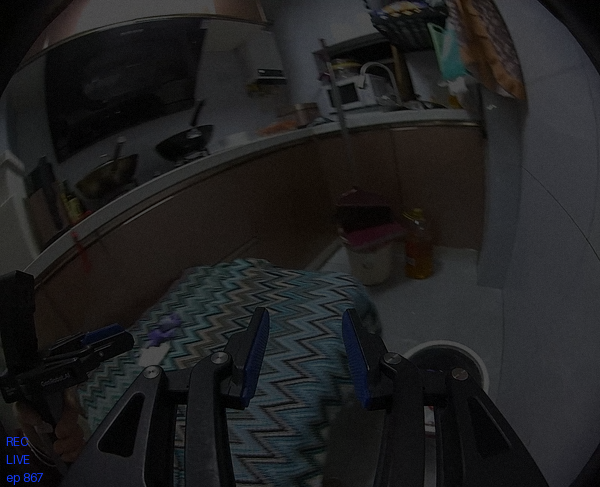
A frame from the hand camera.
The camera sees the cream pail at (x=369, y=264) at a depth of 1074 millimetres.
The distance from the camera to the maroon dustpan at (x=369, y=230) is 1022 millimetres.
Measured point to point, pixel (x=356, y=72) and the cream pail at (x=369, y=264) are 1471 millimetres apart.
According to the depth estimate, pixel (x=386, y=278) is 1153 millimetres from the camera.
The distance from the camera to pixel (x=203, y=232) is 786 millimetres.
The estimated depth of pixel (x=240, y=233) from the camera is 920 millimetres.
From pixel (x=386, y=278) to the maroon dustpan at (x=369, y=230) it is 298 millimetres.
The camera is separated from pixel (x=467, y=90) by 471 millimetres.
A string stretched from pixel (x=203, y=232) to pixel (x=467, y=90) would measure 1068 millimetres.
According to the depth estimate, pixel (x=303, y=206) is 1213 millimetres from the camera.
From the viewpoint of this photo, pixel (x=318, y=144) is 1234 millimetres away.
